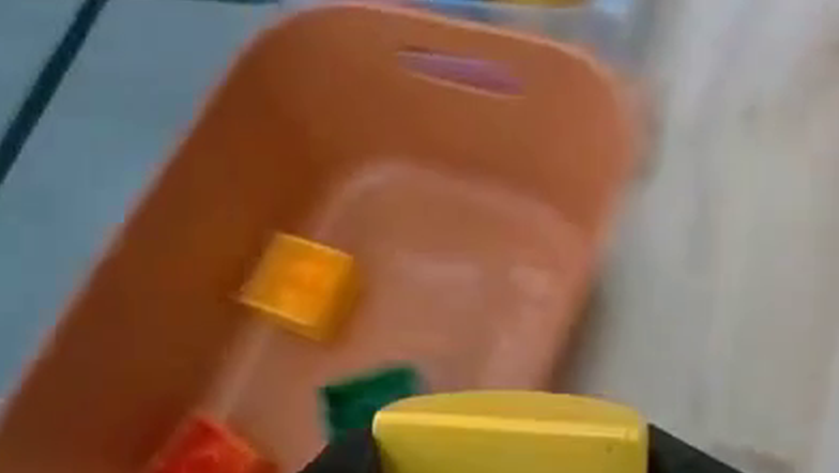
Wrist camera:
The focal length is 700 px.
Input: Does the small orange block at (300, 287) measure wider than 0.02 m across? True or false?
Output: True
